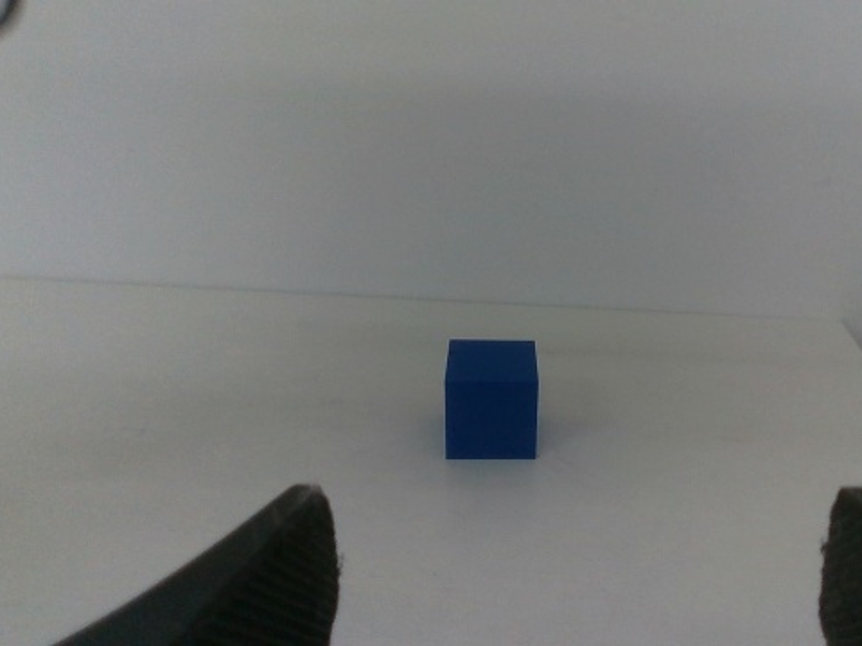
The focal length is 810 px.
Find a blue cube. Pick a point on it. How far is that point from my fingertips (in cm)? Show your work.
Where the fingertips would meet: pixel (580, 546), depth ≈ 11.9 cm
Blue cube: pixel (492, 366), depth ≈ 44.5 cm
Ahead = object depth - fingertip depth = 44.5 - 11.9 = 32.6 cm
Right of the fingertips ≈ -2.8 cm
Down from the fingertips ≈ -1.0 cm
Total distance = √(ahead² + right² + down²) = √(32.6² + (-2.8)² + (-1.0)²) = 32.7 cm
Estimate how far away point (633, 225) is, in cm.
63.7
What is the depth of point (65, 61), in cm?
61.0
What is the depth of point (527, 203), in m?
0.635
